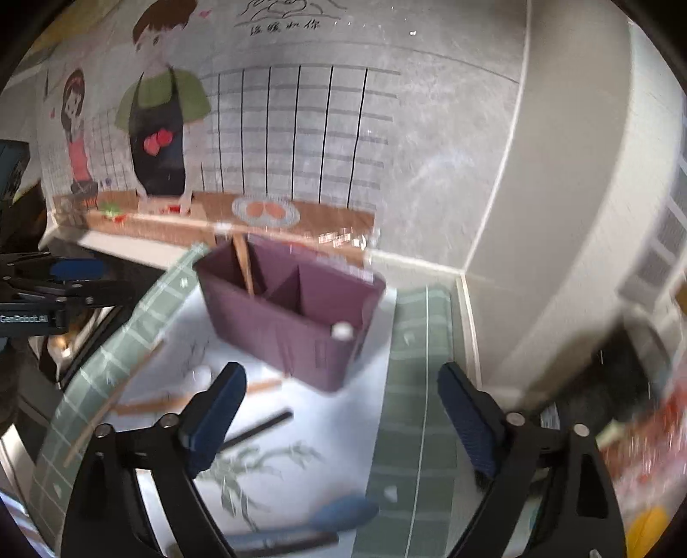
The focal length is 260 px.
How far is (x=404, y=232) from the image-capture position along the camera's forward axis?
35.6 centimetres

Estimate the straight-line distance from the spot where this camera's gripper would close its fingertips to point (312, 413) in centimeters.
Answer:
15.8

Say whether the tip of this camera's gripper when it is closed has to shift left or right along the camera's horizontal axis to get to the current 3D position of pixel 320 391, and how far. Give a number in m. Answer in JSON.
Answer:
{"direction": "left", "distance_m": 0.025}

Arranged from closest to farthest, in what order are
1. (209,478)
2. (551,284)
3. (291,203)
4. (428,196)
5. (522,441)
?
(522,441)
(551,284)
(209,478)
(428,196)
(291,203)

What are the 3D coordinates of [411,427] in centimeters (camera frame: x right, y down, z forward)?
(7.3, 14.2, 24.5)

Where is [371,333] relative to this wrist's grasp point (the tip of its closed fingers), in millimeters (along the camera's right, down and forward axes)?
(36, 19, 213)

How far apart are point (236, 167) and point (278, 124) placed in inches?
3.78

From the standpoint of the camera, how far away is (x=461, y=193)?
0.299m

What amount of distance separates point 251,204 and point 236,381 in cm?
34.5

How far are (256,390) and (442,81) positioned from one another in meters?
0.407

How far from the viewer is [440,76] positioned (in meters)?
0.210

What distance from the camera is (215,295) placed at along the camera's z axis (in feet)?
0.820

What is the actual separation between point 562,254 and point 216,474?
0.350 metres

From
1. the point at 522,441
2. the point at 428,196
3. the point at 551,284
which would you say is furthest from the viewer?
the point at 428,196

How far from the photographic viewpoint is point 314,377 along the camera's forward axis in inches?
10.17

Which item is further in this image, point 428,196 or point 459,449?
point 428,196

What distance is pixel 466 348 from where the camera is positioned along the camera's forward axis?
0.272m

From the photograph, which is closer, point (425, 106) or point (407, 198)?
point (425, 106)

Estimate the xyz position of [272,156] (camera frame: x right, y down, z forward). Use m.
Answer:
(-0.095, -0.186, 0.320)

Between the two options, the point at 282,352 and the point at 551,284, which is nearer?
the point at 551,284

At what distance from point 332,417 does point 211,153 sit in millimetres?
397

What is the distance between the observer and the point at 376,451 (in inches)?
8.95

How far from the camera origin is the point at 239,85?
9.99 inches

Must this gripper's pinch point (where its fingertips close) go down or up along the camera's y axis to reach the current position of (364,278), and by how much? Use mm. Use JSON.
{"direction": "up", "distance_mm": 49}

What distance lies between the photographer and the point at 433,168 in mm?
288

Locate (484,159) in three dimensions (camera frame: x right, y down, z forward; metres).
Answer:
(0.174, -0.162, 0.262)

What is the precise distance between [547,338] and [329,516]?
243 millimetres
